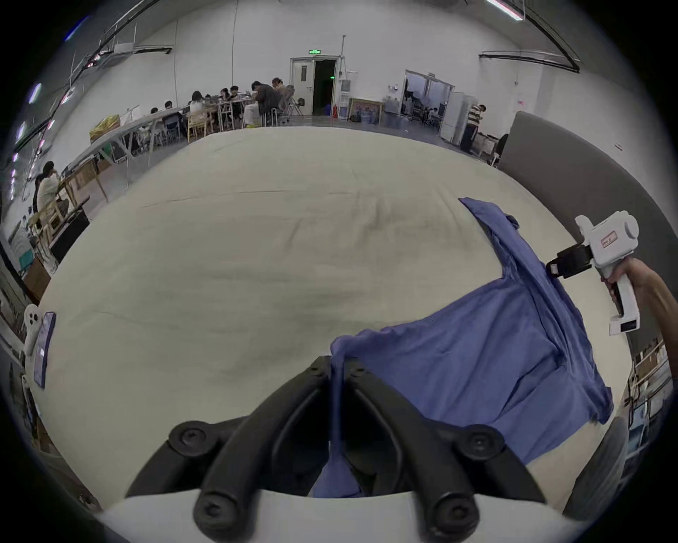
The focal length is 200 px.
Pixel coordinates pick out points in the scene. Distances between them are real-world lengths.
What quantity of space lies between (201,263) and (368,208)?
10.76 inches

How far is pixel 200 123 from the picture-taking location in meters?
3.060

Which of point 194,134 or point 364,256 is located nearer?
point 364,256

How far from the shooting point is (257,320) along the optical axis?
18.2cm

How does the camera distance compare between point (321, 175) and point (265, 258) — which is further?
point (321, 175)

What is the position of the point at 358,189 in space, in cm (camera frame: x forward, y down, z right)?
(38.2, -16.8, 4.0)

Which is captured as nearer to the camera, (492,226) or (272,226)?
(272,226)

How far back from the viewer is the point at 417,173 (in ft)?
1.674

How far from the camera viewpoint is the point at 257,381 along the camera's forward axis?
145mm

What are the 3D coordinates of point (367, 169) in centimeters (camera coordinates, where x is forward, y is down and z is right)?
(47.1, -26.6, 7.3)

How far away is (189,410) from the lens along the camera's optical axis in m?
0.114

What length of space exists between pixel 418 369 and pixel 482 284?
0.627 feet

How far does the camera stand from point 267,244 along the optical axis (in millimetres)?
253

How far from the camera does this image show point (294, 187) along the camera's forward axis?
0.365m

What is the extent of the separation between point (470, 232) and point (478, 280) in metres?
0.128

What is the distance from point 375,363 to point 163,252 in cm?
32.3

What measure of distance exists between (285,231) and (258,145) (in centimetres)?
56.4

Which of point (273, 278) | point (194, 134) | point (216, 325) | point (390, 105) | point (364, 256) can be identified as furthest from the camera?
point (390, 105)

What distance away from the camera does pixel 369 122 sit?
490.5 centimetres

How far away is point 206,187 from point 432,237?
0.476 meters

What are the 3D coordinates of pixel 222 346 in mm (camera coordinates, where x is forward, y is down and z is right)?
(159, 69, -108)

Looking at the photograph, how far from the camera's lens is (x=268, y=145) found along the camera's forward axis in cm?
60.7

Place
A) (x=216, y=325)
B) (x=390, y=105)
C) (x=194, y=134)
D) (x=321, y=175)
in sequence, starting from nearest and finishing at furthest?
(x=216, y=325), (x=321, y=175), (x=194, y=134), (x=390, y=105)
